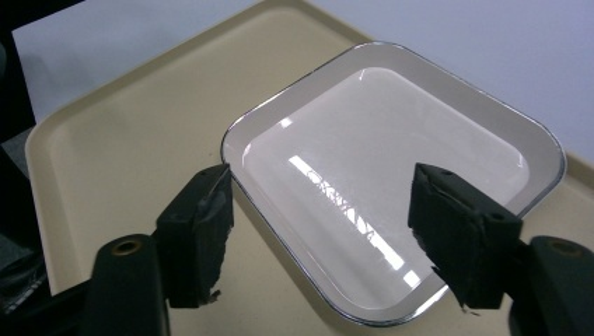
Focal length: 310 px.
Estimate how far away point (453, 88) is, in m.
0.198
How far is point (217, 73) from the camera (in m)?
0.264
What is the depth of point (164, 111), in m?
0.249
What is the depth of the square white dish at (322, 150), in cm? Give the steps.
True span ≈ 15.3 cm
Edge pixels: (290, 254), (469, 84)
Apparent span = √((469 - 290)² + (254 - 84)²) = 247 px
Distance = focal length · true span / apparent span = 310 · 15.3 / 247 = 19.2 cm
